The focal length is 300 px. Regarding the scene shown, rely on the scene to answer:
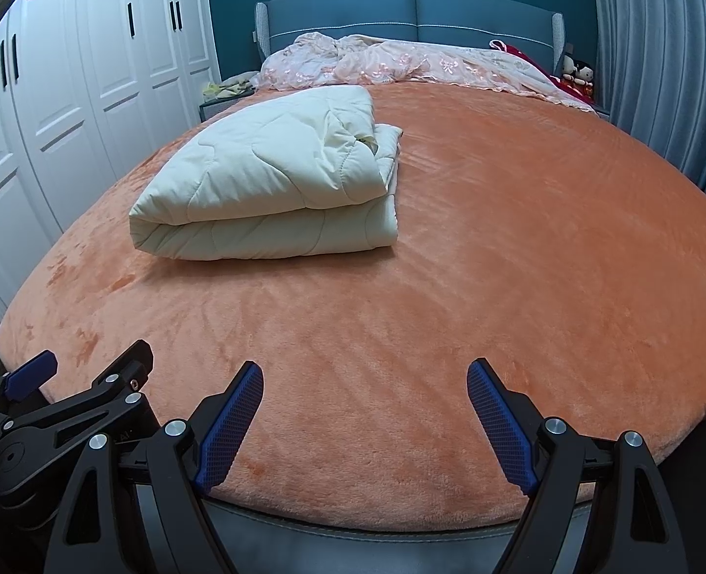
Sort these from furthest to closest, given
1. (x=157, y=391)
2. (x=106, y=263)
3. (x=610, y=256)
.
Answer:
1. (x=106, y=263)
2. (x=610, y=256)
3. (x=157, y=391)

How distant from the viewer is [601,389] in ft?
0.50

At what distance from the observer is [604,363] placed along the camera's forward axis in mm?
167

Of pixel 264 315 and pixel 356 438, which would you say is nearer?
pixel 356 438

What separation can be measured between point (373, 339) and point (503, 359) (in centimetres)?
9.1

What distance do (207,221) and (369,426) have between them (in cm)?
21.5

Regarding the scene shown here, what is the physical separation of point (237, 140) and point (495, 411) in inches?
11.91

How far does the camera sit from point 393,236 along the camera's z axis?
9.84 inches

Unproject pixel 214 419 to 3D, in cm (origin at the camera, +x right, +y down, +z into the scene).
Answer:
(-4.1, 3.9, 7.7)

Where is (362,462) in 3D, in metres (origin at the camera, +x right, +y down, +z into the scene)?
(0.005, 0.097, 0.148)

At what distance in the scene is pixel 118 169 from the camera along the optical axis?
106.6 cm

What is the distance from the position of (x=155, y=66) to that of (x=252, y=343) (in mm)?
1854

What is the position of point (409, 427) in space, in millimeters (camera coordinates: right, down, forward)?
(32, 81, 162)

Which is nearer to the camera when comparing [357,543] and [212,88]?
[357,543]

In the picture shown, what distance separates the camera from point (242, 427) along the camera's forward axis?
9.0 centimetres

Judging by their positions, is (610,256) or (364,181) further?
(610,256)

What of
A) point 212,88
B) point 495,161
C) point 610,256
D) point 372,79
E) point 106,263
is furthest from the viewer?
point 212,88

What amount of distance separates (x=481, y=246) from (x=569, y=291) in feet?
0.31

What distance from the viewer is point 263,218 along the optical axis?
24.7cm

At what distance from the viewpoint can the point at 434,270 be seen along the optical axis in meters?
0.25

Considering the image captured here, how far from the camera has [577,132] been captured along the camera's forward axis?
0.65 meters

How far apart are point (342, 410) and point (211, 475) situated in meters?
0.12

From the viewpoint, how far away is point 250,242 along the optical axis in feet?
0.83
